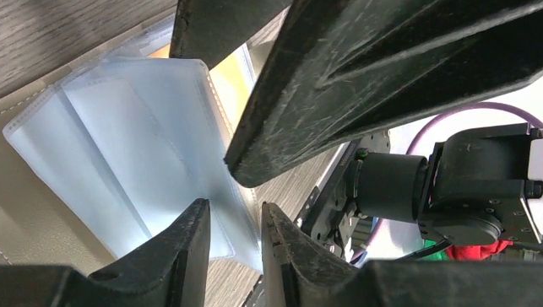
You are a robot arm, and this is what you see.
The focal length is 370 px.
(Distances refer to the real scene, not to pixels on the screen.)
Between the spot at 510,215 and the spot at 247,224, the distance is 22 cm.
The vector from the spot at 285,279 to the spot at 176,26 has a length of 9 cm.
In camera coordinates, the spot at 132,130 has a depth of 12 cm.
